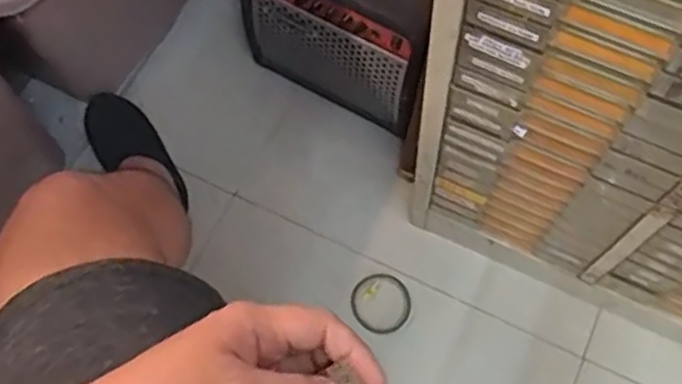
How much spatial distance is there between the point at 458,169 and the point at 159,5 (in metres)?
0.653

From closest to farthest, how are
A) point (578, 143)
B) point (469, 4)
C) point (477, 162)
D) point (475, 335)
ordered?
point (469, 4), point (578, 143), point (477, 162), point (475, 335)

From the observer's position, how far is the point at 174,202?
897 millimetres

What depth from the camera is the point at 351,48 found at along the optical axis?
3.609 feet

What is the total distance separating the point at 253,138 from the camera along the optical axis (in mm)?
1261

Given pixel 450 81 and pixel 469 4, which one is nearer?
pixel 469 4

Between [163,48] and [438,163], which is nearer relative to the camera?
[438,163]

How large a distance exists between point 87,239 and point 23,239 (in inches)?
1.93

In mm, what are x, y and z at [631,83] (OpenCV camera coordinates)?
(236, -88, 576)

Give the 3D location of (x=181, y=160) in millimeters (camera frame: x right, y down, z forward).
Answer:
(-261, -56, 1240)

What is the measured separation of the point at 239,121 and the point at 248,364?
2.947 feet

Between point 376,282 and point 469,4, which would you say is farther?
point 376,282

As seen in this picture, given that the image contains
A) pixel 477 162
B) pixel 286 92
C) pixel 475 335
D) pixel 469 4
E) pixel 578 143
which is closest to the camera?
pixel 469 4

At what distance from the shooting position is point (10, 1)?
3.017 ft

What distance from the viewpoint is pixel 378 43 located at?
41.10 inches

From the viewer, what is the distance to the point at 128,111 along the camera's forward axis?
1222 mm

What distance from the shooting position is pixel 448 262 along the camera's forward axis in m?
1.151

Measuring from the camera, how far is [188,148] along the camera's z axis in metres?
1.247

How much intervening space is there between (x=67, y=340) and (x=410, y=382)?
0.632 meters

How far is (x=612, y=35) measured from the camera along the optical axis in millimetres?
535

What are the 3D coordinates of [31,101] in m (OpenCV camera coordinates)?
(-0.527, -0.158, 1.297)

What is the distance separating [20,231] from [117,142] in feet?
1.971

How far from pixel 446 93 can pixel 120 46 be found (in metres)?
0.698
